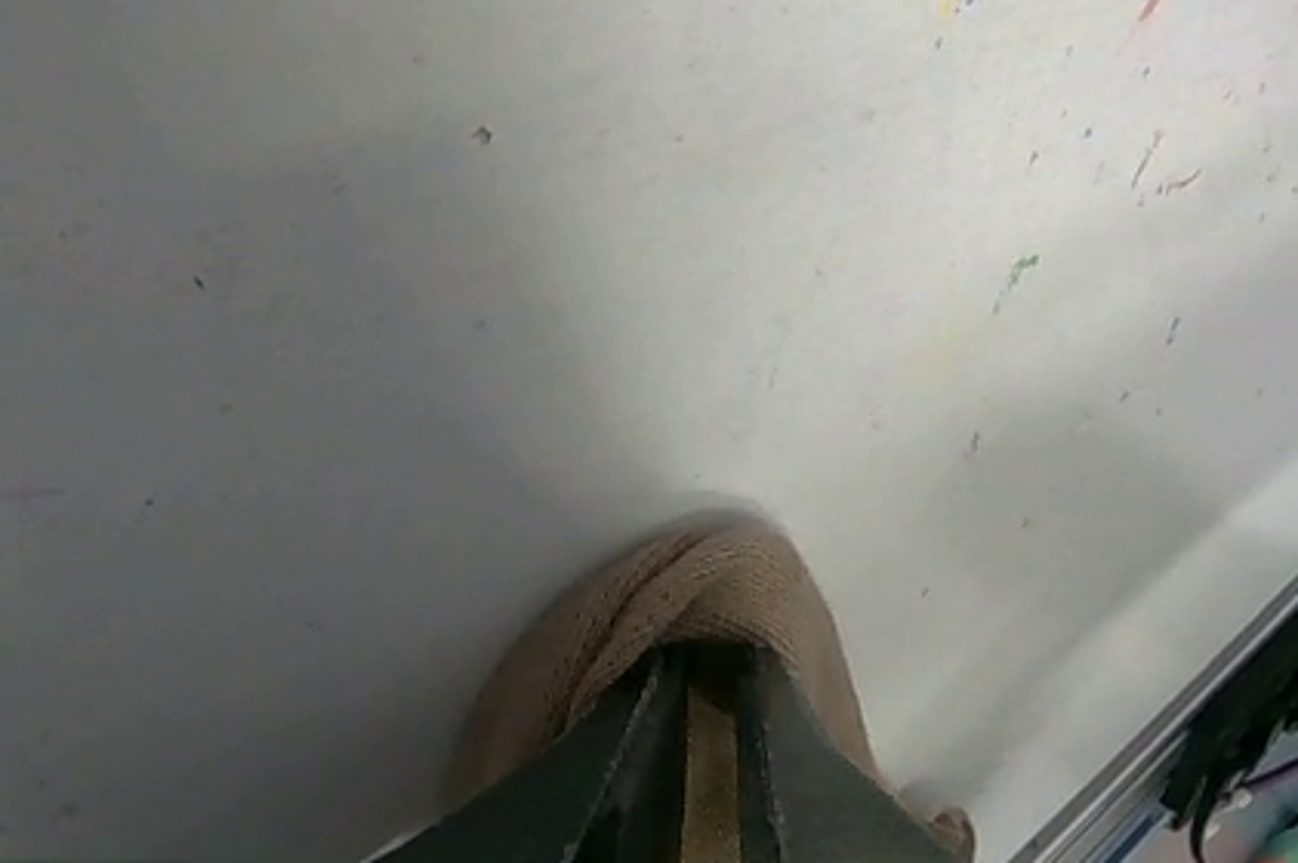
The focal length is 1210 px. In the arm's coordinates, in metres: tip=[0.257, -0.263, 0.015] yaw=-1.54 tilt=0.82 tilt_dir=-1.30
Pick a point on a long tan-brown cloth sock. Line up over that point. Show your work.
Long tan-brown cloth sock: pixel (732, 584)
Where the gripper would land: (707, 664)
Gap right in the picture: about 0.007 m
Gap up in the picture: about 0.008 m
Picture right, in the arm's axes = (cos(yaw), sin(yaw)) = (cos(-1.54), sin(-1.54)) = (0.031, -1.000)
Picture up, in the arm's axes = (-sin(yaw), cos(yaw)) = (1.000, 0.031)
Move = gap right * picture right + gap up * picture up = 0.007 * (0.031, -1.000) + 0.008 * (1.000, 0.031) = (0.008, -0.007) m
Goal = tip + move = (0.257, -0.263) + (0.008, -0.007) = (0.265, -0.270) m
Length of the move = sqrt(0.008^2 + (-0.007)^2) = 0.011 m
Lined up before the move (within 0.02 m)? 0.011 < 0.02, so yes
